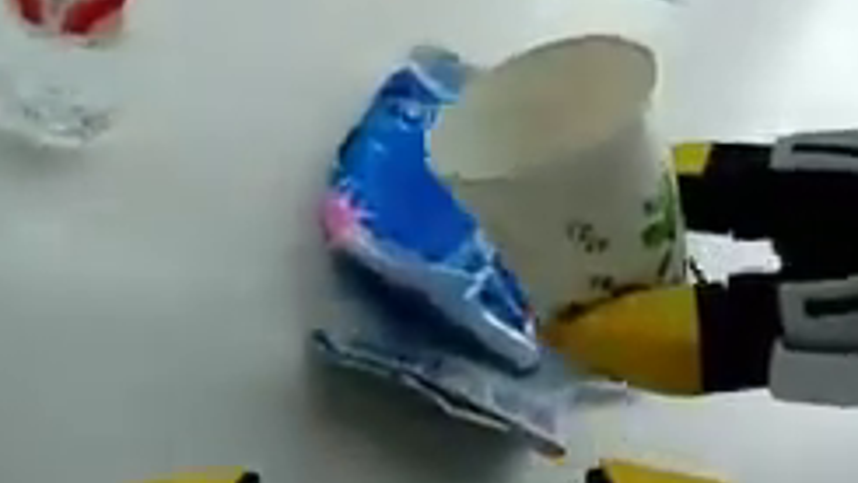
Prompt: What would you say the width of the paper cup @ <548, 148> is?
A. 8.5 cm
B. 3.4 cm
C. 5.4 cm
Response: C

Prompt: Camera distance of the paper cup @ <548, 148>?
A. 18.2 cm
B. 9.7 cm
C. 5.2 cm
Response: A

